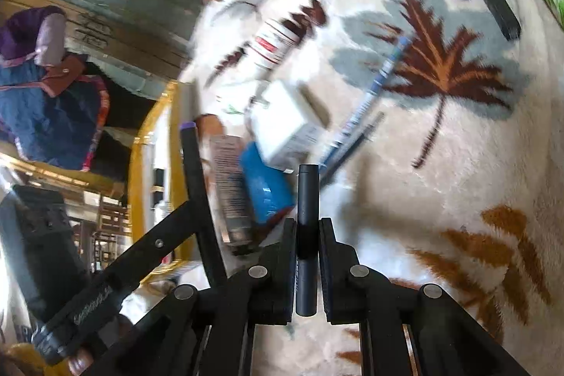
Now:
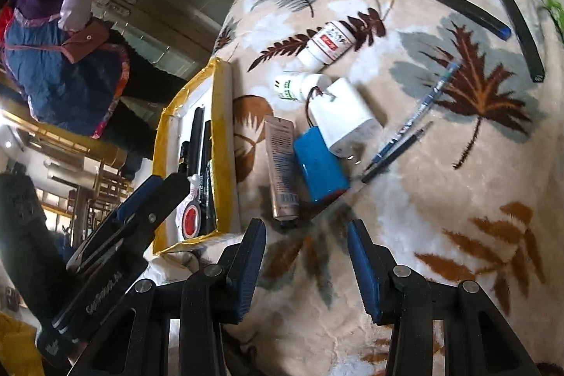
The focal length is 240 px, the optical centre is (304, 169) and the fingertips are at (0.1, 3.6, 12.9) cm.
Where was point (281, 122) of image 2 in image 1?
[226, 139]
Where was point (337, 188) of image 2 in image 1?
[281, 207]
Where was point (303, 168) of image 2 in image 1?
[249, 187]
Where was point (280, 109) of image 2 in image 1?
[232, 125]
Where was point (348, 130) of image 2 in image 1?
[284, 139]
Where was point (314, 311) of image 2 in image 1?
[278, 341]
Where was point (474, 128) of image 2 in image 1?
[436, 112]
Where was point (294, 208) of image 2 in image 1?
[246, 232]
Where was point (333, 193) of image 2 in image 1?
[278, 212]
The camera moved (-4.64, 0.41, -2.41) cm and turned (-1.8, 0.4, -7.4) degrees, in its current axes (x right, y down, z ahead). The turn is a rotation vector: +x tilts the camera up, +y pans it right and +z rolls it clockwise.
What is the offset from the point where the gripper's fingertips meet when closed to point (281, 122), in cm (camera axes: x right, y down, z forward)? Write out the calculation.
Same point in image 1: (226, 139)
Lens distortion: small
Without the rotation = (226, 139) rotated by (1.8, -0.4, 7.4) degrees = (229, 121)
Disparity in x = 229 − 281 = -52 px
Pixels from centre = 229 − 304 = -75 px
Depth = (focal length × move right − pixels from centre × move ahead) / disparity = (240 × (-4.64) − (-75) × (-2.41)) / (-52) = (-1113.6 − 180.75) / (-52) = -1294.35 / (-52) = 24.9 cm
Right of the camera = (x − centre x) × depth / focal length = (281 − 304) × 24.9 / 240 = -2.4 cm
Down from the camera = (y − centre y) × depth / focal length = (122 − 169) × 24.9 / 240 = -4.9 cm
From the fingertips = (right, down, depth) − fingertips = (-2.4, -4.9, 24.9) − (0.1, 3.6, 12.9) = (-2.5, -8.5, 12.0) cm
Between the fingers? no
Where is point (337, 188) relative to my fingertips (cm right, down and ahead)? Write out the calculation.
Same point in image 1: (281, 207)
Lens distortion: small
Without the rotation = (281, 207) rotated by (1.8, -0.4, 7.4) degrees = (275, 196)
Disparity in x = 275 − 337 = -62 px
Pixels from centre = 275 − 304 = -29 px
Depth = (focal length × move right − pixels from centre × move ahead) / disparity = (240 × (-4.64) − (-29) × (-2.41)) / (-62) = (-1113.6 − 69.89) / (-62) = -1183.49 / (-62) = 19.1 cm
Right of the camera = (x − centre x) × depth / focal length = (337 − 304) × 19.1 / 240 = 2.6 cm
Down from the camera = (y − centre y) × depth / focal length = (188 − 169) × 19.1 / 240 = 1.5 cm
From the fingertips = (right, down, depth) − fingertips = (2.6, 1.5, 19.1) − (0.1, 3.6, 12.9) = (2.5, -2.1, 6.2) cm
Between the fingers? no
